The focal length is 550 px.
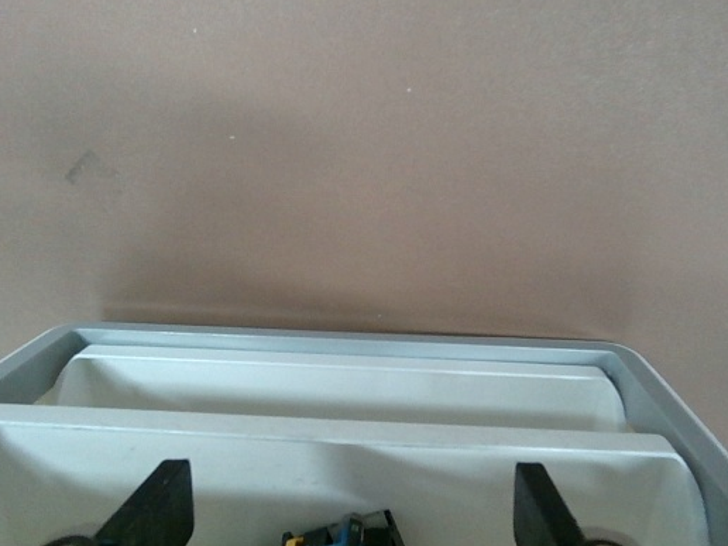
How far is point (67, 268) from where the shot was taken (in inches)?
10.98

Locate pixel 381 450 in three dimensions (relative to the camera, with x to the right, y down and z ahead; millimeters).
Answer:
(6, 60, 184)

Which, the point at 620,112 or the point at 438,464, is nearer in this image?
the point at 438,464

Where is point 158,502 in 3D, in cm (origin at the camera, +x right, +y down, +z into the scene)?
(-4.9, 5.4, 13.0)

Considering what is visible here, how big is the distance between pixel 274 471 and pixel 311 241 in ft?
0.360

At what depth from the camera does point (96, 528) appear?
0.208 meters

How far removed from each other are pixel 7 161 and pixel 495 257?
234mm

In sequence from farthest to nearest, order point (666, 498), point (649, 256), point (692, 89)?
1. point (649, 256)
2. point (692, 89)
3. point (666, 498)

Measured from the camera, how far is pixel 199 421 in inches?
7.58

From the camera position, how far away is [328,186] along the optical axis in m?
0.253

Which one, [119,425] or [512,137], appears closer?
[119,425]

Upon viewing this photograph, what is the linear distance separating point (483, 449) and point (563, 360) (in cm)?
9.3

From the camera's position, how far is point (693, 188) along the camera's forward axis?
0.236 m

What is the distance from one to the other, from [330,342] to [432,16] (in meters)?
0.150

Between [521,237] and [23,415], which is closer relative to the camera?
[23,415]

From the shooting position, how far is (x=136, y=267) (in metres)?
0.275

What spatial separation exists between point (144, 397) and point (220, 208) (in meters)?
0.097

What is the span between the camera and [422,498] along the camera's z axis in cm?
19.2

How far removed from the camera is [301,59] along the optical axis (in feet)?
0.777

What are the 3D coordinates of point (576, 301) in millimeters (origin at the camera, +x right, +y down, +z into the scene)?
(102, 14, 258)

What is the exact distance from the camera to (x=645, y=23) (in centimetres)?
21.9

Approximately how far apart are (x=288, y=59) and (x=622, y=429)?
21.3 centimetres

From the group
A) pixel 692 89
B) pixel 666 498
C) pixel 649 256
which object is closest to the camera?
pixel 666 498
